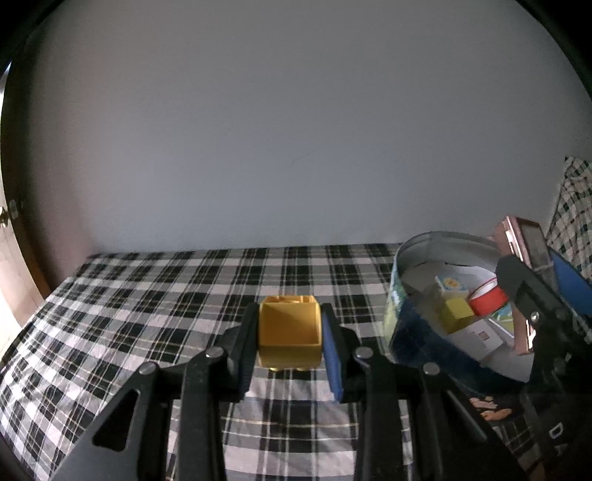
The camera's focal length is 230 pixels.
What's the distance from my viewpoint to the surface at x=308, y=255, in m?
0.370 m
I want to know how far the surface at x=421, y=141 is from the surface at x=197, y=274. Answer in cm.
42.9 cm
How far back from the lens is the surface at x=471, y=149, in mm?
291 mm
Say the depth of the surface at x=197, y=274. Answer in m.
0.336 m
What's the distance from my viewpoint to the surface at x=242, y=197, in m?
0.361 m
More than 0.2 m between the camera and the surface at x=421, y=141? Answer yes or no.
yes
